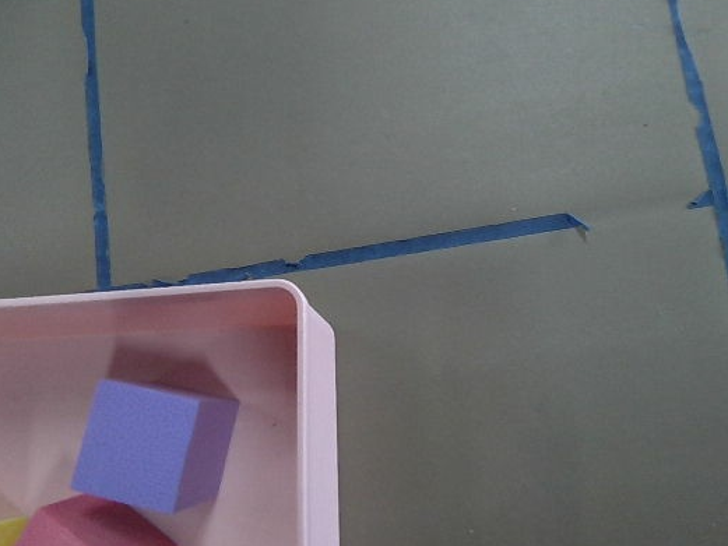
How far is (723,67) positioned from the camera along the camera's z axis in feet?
1.292

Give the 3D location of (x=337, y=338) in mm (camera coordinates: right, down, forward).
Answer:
(-17, 42, 410)

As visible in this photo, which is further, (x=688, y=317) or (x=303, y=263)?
(x=303, y=263)

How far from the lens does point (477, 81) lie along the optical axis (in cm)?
42.1

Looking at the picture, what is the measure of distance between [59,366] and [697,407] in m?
0.402

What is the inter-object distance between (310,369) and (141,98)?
0.840ft

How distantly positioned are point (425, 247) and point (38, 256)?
10.52 inches

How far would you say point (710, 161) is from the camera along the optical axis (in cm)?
38.6

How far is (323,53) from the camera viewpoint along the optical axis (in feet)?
1.458

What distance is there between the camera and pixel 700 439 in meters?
0.362

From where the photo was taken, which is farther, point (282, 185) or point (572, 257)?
point (282, 185)

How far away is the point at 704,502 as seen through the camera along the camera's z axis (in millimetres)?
356

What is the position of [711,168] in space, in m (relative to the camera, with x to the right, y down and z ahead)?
(0.213, -0.064, 0.385)

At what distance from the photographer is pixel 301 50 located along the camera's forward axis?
448 mm

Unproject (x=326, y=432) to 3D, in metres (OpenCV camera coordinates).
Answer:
(-0.021, 0.089, 0.360)

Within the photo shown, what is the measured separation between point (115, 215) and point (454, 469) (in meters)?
0.282

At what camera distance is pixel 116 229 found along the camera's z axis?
17.71 inches

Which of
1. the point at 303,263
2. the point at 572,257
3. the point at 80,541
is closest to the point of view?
the point at 80,541

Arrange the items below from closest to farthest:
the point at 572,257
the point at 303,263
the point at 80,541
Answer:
the point at 80,541, the point at 572,257, the point at 303,263

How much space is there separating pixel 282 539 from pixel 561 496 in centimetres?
16.8

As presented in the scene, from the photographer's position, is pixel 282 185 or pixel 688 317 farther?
pixel 282 185

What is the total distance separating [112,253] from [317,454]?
21.4 centimetres

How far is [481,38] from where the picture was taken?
16.76 inches
